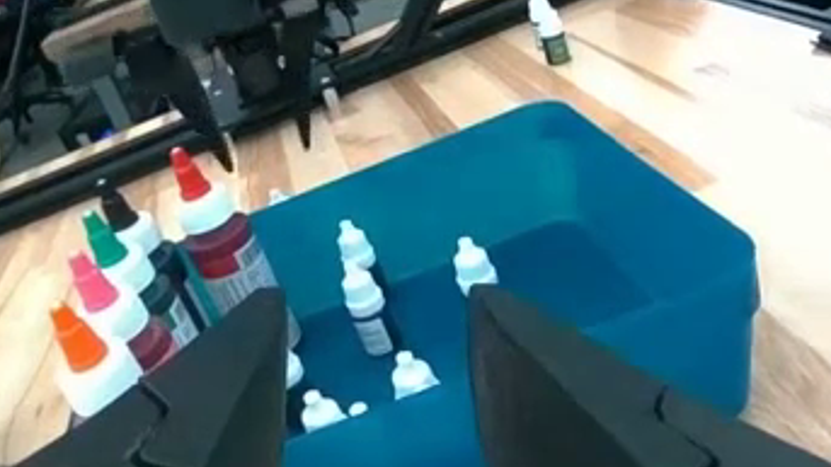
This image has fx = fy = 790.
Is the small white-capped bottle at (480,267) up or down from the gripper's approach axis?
Down

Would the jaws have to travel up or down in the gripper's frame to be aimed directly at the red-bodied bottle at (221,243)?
Down

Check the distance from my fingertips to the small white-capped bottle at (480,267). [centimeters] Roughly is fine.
About 28 cm

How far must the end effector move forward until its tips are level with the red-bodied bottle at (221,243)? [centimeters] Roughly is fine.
About 25 cm

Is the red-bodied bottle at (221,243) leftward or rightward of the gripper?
Left

